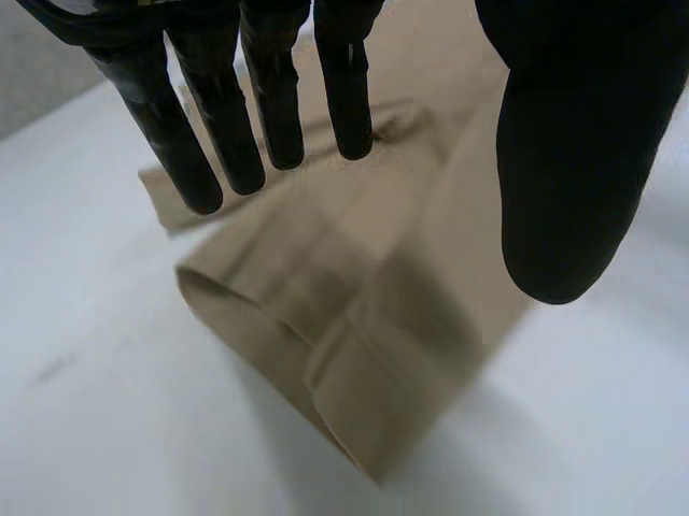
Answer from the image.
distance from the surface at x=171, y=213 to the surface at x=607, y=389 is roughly 31.3 cm
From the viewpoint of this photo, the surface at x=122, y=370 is 24.8 cm away.
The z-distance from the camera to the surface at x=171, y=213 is 34.0 cm.
